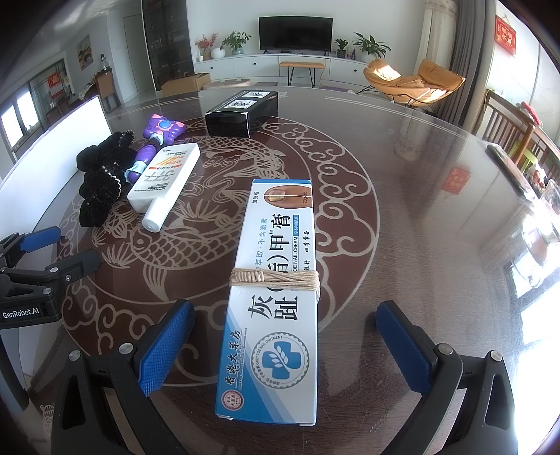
the spot at pixel column 306, row 139 vs the spot at pixel column 186, row 182 farther ... The spot at pixel column 306, row 139.
the spot at pixel column 285, row 129 vs the spot at pixel column 429, row 102 farther ... The spot at pixel column 429, row 102.
the spot at pixel column 418, row 135 vs the spot at pixel column 180, row 230 farther ... The spot at pixel column 418, row 135.
distance between the spot at pixel column 180, row 230 and the spot at pixel column 306, row 139 ... 17 centimetres.
range the spot at pixel column 127, row 290 to the spot at pixel column 186, row 182 ... 12 centimetres.
the spot at pixel column 127, row 290 depth (from camera) ... 12 centimetres.
